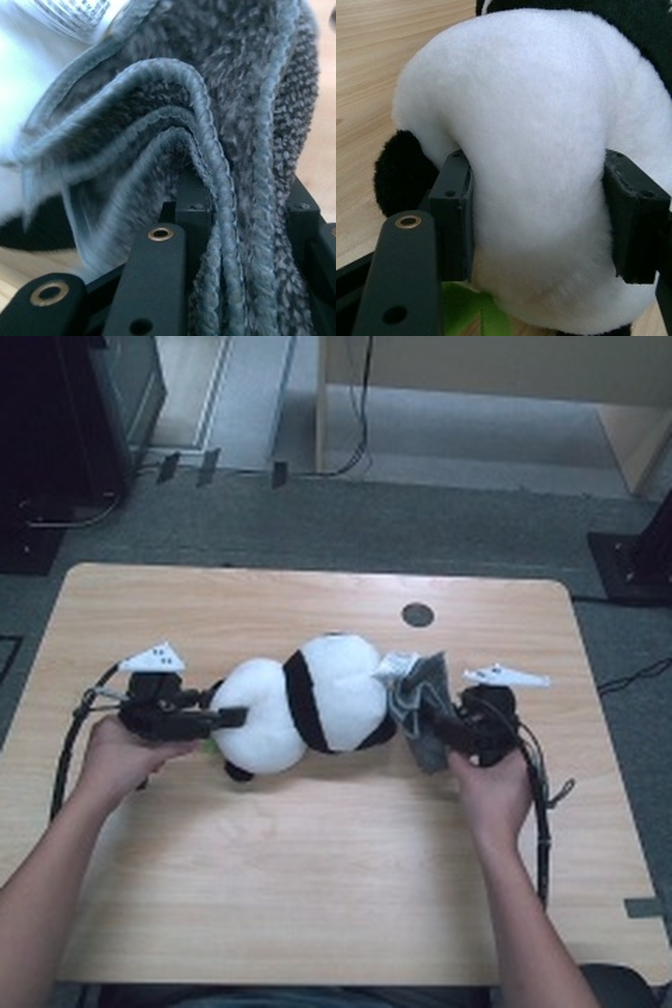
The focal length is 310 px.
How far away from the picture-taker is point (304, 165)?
0.556ft

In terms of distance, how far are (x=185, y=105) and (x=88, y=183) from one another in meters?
0.060

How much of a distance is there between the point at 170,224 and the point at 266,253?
0.93 inches

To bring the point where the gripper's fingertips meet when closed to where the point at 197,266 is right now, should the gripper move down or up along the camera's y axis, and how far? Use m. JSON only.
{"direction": "down", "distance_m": 0.018}

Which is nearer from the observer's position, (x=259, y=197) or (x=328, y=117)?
(x=259, y=197)

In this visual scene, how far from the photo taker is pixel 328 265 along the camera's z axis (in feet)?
0.195

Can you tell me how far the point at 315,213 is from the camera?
0.228ft

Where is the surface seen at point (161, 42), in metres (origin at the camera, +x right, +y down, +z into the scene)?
(-0.002, -0.039, 0.096)

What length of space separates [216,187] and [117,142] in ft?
0.163

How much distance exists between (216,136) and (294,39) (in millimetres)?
32

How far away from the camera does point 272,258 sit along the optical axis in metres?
0.067

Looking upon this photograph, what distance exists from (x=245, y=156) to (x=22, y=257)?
0.174 m

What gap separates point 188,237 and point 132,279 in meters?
0.021

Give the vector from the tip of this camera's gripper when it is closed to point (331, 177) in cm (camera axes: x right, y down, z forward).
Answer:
(6.7, -0.1, 5.0)

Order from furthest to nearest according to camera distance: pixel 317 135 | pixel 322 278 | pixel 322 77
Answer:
pixel 322 77
pixel 317 135
pixel 322 278

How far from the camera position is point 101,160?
4.85 inches

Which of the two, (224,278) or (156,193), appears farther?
(156,193)

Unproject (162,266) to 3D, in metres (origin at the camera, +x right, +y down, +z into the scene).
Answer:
(-0.001, 0.019, 0.060)

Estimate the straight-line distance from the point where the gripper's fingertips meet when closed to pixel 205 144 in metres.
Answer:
0.034

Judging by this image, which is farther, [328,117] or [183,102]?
[328,117]

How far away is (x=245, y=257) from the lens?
2.77 inches

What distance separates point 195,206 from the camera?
0.245 feet

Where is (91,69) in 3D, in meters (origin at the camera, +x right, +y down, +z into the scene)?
(-0.025, -0.033, 0.105)

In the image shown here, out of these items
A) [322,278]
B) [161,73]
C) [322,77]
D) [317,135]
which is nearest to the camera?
[322,278]

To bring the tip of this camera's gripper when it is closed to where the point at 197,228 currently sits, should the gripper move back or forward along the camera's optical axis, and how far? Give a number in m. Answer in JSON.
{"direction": "back", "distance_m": 0.036}

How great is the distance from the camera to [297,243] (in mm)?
72

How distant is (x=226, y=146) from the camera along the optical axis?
0.081m
